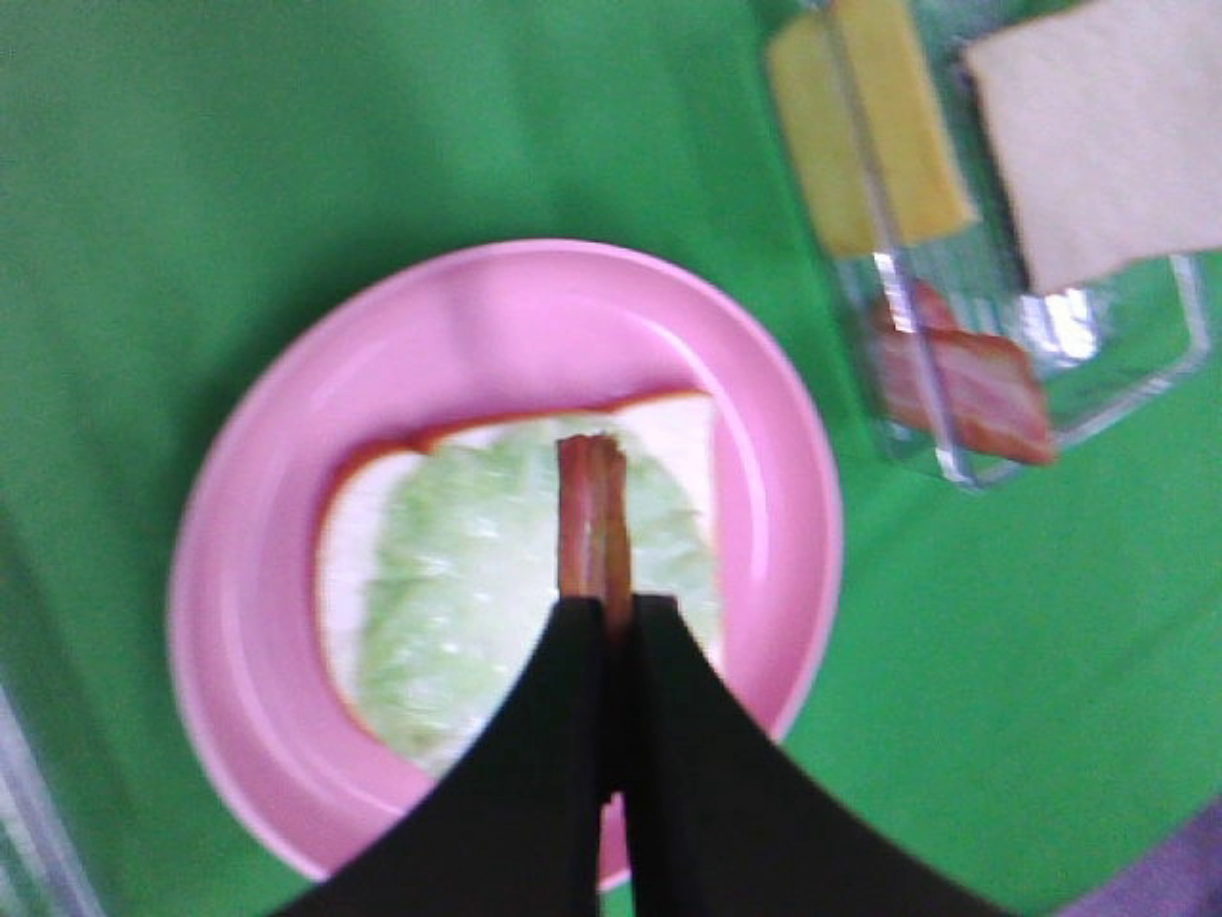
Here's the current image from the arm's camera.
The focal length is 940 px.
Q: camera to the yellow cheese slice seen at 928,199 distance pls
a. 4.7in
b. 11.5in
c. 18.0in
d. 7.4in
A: b. 11.5in
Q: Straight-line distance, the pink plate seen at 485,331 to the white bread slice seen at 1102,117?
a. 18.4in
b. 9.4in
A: b. 9.4in
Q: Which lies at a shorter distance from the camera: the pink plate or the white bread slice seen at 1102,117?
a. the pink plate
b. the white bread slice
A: a. the pink plate
